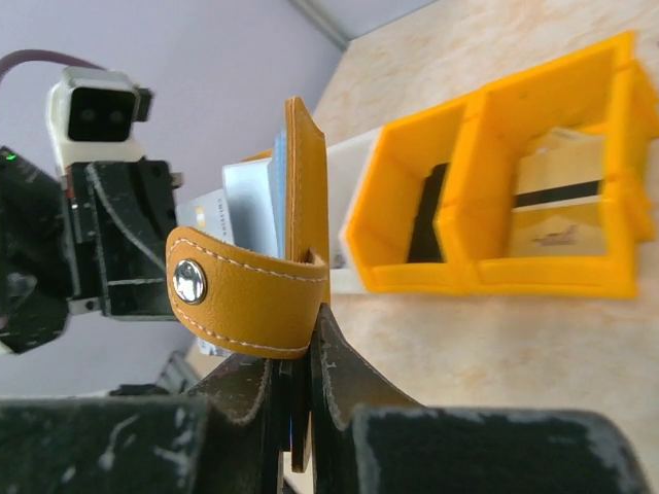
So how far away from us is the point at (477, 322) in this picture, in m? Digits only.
0.386
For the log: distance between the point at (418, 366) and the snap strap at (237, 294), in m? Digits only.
0.349
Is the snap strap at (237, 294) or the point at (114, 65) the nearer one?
snap strap at (237, 294)
